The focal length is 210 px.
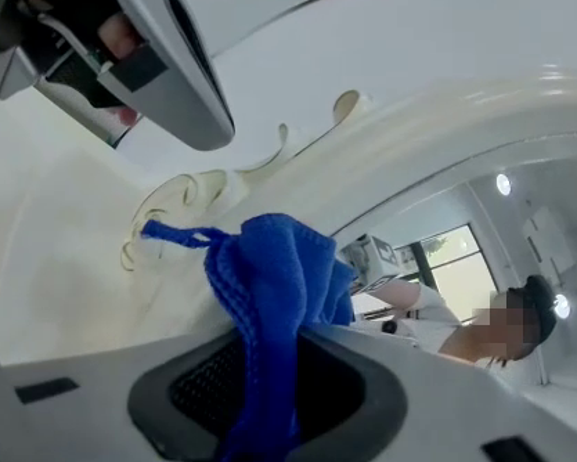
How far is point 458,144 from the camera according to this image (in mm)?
99

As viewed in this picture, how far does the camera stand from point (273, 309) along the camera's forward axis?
8.7cm

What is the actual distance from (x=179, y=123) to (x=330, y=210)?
0.310 ft

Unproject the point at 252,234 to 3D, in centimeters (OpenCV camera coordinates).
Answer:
(-1.7, 0.2, 9.8)

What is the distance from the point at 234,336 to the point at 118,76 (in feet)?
0.387

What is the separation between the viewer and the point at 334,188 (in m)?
0.119

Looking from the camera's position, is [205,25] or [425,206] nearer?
[205,25]

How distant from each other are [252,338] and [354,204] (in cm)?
9.0

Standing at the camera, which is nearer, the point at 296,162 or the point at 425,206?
the point at 296,162

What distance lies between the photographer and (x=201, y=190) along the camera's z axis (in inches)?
7.03

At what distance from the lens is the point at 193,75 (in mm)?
69

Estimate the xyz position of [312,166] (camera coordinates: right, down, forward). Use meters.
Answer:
(0.015, -0.040, 0.127)

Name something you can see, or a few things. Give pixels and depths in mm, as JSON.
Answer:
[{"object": "cloth", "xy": [276, 299], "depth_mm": 89}]

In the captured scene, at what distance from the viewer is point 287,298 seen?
0.089 metres

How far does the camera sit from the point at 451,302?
500.4cm

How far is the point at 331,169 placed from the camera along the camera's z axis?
121mm

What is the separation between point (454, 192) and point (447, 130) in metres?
7.713

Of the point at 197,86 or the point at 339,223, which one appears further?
the point at 339,223
